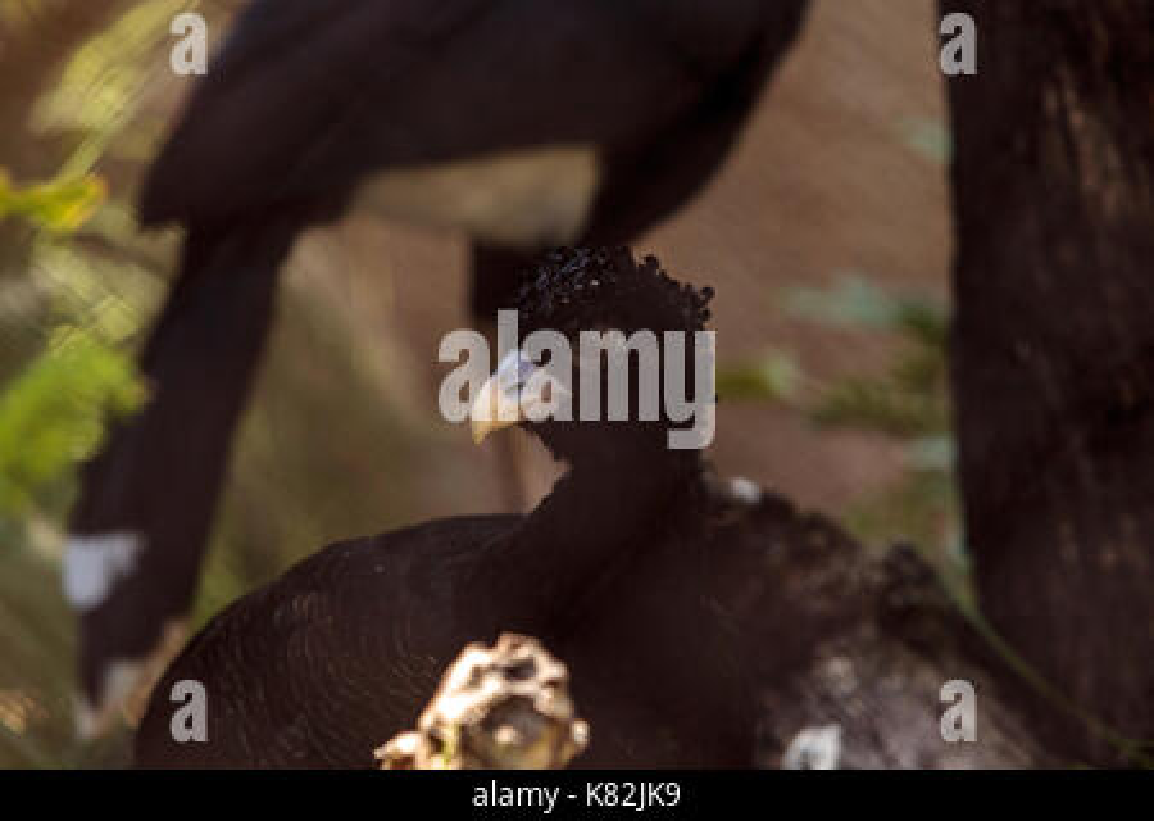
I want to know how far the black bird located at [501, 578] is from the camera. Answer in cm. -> 115cm
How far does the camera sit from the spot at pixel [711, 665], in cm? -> 123cm
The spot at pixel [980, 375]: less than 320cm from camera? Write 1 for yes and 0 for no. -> 1
